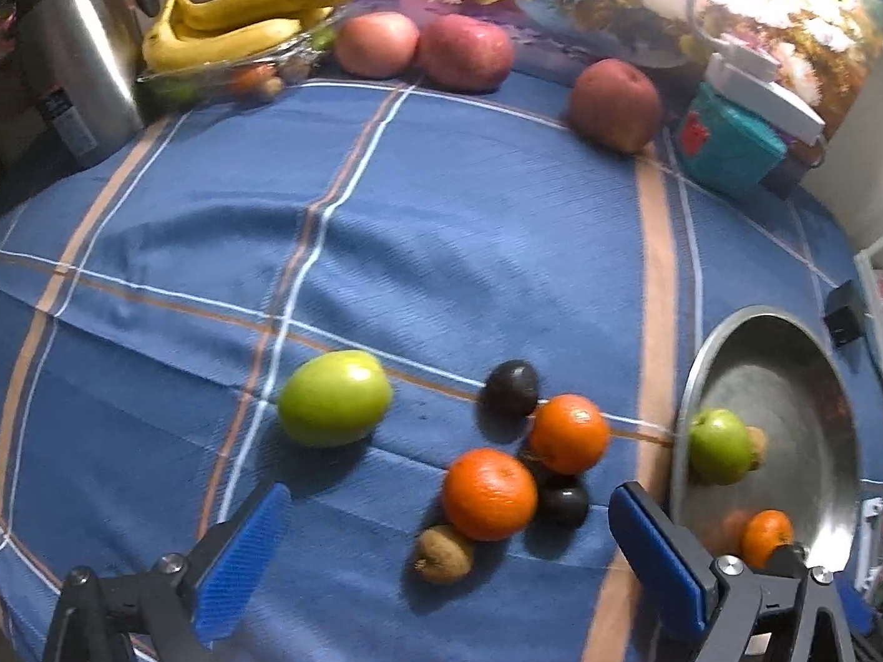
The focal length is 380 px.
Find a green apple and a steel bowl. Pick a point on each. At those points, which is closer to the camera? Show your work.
Green apple: at (337, 396), depth ~ 14.7 cm
Steel bowl: at (764, 367), depth ~ 20.7 cm
Compare the depths: 14.7 < 20.7
Answer: green apple
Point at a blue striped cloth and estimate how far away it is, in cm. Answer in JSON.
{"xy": [136, 306], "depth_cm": 18.0}
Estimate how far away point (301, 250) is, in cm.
20.0
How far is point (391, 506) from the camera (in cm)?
16.7
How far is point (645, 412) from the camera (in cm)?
18.7
